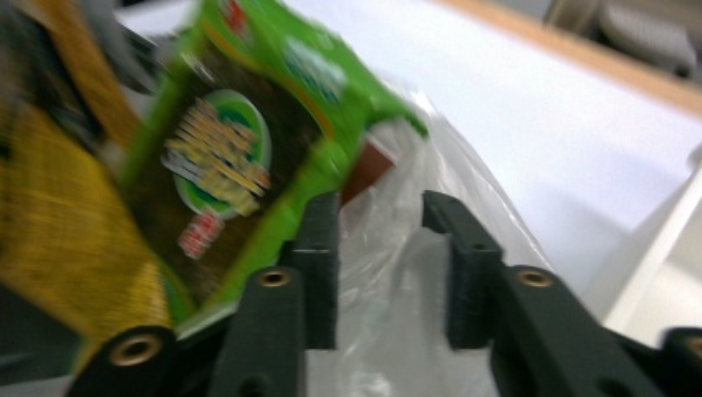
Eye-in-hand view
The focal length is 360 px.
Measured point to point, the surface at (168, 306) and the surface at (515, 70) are 31.2 centimetres apart.
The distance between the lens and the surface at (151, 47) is 23.3 centimetres.
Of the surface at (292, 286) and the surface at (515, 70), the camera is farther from the surface at (515, 70).
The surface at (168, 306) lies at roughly 13.8 centimetres from the camera.
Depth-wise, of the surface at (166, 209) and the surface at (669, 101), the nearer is the surface at (166, 209).
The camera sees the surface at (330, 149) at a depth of 11.8 centimetres.
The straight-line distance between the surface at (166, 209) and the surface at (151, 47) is 14.2 centimetres.
